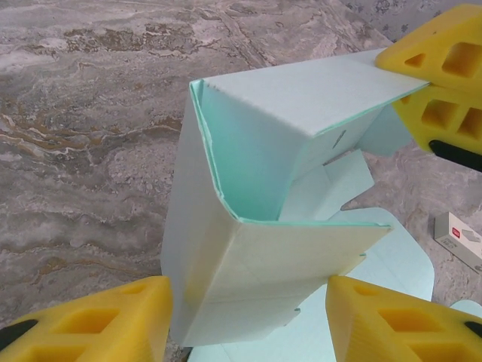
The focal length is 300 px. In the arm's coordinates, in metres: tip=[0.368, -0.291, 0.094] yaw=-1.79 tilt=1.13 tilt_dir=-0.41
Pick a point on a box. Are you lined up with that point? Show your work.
Box: at (263, 151)
Where the gripper would land if it went straight down: (248, 292)
Offset right in the picture ≈ -0.013 m (as if seen from straight overhead; perspective puts the point's pixel right of the landing spot)
Offset up in the picture ≈ 0.020 m
Picture right, in the arm's axes = (cos(yaw), sin(yaw)) = (cos(-1.79), sin(-1.79)) = (-0.217, -0.976)
Picture up, in the arm's axes = (-sin(yaw), cos(yaw)) = (0.976, -0.217)
Move = offset right · picture right + offset up · picture up = -0.013 · (-0.217, -0.976) + 0.020 · (0.976, -0.217) = (0.022, 0.008) m
Goal = tip + move = (0.368, -0.291) + (0.022, 0.008) = (0.390, -0.283) m
Distance to move = √(0.022² + 0.008²) = 0.023 m
Lined up (within 0.02 m)? 0.023 ≥ 0.02, so no
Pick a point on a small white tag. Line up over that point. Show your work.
Small white tag: at (459, 237)
Where the gripper would land if it went straight down: (248, 292)
Offset right in the picture ≈ 0.234 m
Offset up in the picture ≈ 0.092 m
Picture right, in the arm's axes = (cos(yaw), sin(yaw)) = (cos(-1.79), sin(-1.79)) = (-0.217, -0.976)
Picture up, in the arm's axes = (-sin(yaw), cos(yaw)) = (0.976, -0.217)
Move = offset right · picture right + offset up · picture up = 0.234 · (-0.217, -0.976) + 0.092 · (0.976, -0.217) = (0.039, -0.248) m
Goal = tip + move = (0.368, -0.291) + (0.039, -0.248) = (0.407, -0.539) m
Distance to move = √(0.039² + (-0.248)²) = 0.251 m
Lined up to begin with (within 0.02 m)? 0.251 ≥ 0.02, so no
